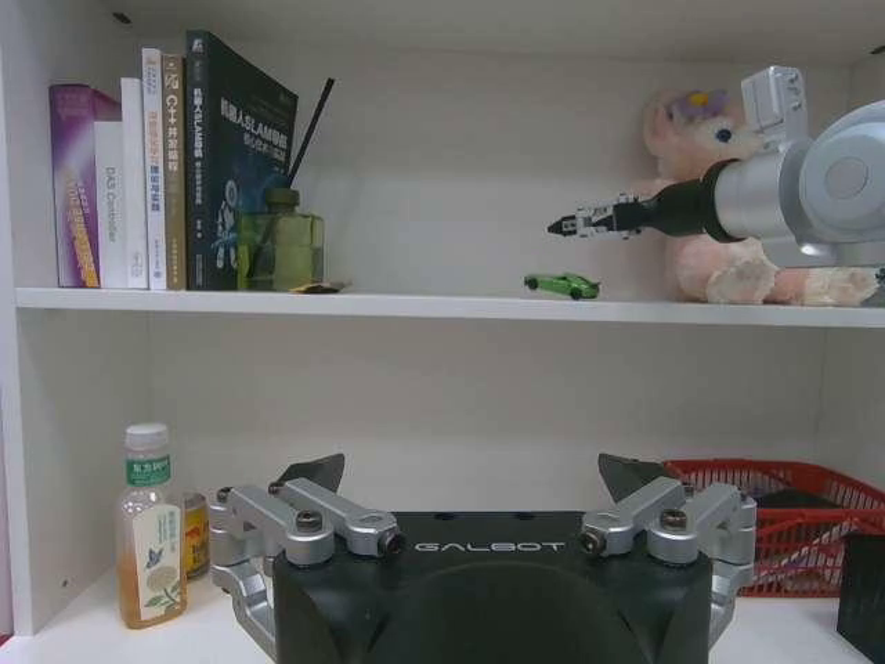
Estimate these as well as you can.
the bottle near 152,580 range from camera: 55.2 centimeters
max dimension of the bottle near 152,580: 20.7 centimeters
